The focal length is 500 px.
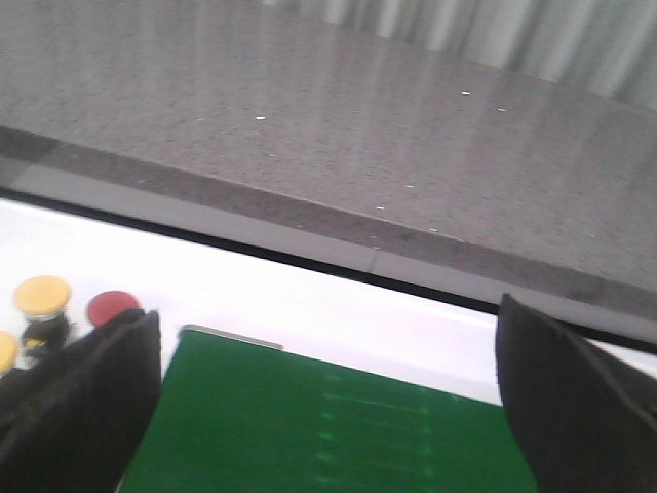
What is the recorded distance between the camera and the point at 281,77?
724 millimetres

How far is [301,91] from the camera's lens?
703mm

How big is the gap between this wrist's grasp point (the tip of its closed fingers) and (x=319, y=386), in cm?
27.9

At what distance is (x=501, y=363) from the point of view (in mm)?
116

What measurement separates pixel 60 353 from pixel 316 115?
59.4 centimetres

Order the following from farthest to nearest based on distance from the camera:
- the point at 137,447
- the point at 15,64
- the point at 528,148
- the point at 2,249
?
the point at 528,148 → the point at 15,64 → the point at 2,249 → the point at 137,447

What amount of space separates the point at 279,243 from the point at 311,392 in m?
0.218

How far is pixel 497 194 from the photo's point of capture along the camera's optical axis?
61.3 cm

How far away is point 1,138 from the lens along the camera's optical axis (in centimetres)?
49.9

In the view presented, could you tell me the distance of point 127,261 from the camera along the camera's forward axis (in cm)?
51.8

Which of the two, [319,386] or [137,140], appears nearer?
[319,386]

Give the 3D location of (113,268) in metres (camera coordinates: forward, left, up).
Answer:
(0.507, 0.215, -0.043)

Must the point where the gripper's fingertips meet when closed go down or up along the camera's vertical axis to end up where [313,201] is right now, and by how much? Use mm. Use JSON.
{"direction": "up", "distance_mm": 57}

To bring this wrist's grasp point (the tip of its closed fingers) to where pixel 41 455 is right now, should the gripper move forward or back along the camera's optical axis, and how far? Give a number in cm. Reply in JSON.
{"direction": "back", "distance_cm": 4.6}

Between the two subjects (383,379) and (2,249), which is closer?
(383,379)

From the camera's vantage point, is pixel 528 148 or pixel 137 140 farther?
pixel 528 148

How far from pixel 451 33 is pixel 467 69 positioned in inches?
3.78

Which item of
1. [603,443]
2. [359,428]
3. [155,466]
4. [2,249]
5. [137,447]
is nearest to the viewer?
[603,443]

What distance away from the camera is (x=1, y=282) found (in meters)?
0.464

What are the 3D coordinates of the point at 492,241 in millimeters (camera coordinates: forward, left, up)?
(537, -172, -17)

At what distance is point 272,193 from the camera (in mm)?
510

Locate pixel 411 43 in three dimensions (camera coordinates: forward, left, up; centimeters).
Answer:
(98.1, -15.8, 35.1)

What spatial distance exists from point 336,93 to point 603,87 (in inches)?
24.47

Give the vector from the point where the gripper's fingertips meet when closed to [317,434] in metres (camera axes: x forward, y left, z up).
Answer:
(0.237, 0.008, -0.112)

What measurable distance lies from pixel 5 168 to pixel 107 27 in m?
0.289

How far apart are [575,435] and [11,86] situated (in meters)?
0.621

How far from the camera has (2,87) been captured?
0.537 metres
